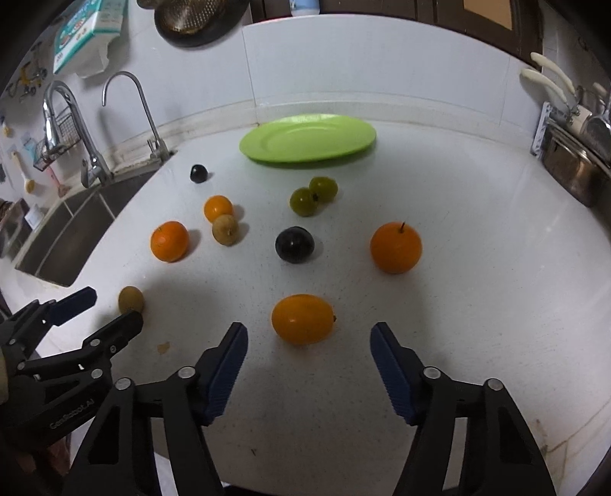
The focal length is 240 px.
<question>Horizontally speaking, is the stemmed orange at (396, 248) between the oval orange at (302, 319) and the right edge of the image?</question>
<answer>yes</answer>
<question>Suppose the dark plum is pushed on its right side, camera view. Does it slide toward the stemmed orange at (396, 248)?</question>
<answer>no</answer>
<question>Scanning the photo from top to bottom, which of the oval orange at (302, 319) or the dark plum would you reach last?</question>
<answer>the oval orange</answer>
